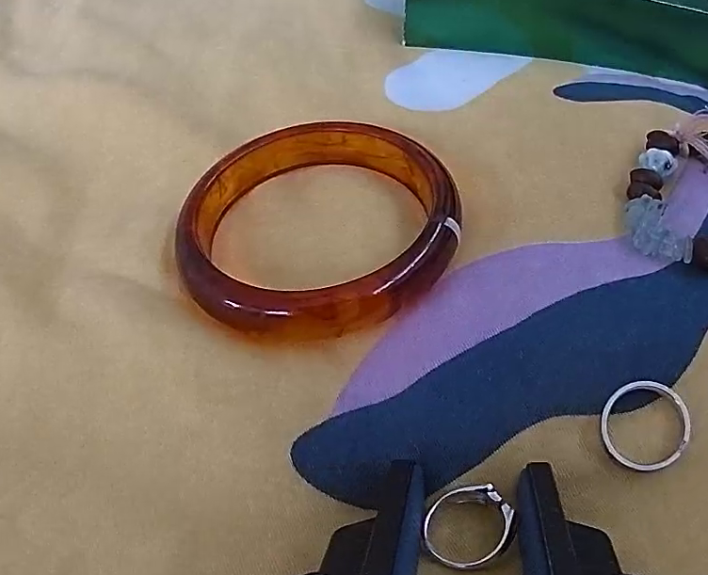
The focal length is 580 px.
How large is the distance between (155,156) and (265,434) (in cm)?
10.7

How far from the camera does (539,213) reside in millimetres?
152

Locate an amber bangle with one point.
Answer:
(288, 311)

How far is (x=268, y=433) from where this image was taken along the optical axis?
0.119 m

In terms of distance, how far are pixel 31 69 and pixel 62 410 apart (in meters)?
0.199

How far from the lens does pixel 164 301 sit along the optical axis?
14.3 cm

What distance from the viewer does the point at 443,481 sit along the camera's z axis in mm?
109

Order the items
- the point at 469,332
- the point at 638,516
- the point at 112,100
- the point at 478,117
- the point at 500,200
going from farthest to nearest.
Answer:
1. the point at 112,100
2. the point at 478,117
3. the point at 500,200
4. the point at 469,332
5. the point at 638,516

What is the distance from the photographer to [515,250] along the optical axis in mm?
145

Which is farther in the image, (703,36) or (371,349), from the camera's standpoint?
(703,36)

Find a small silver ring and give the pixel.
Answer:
(458, 562)

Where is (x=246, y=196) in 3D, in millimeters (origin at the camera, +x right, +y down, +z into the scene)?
(-32, -27, 168)

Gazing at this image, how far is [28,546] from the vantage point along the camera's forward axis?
0.334 ft

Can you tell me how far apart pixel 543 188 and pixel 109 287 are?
0.123 metres

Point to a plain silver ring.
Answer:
(646, 466)

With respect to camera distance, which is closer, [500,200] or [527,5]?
[500,200]

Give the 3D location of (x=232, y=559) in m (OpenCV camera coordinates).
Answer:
(-0.025, 0.051, 0.101)

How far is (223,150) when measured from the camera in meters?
0.179

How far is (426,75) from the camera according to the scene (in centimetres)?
20.0

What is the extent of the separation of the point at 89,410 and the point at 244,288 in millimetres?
47
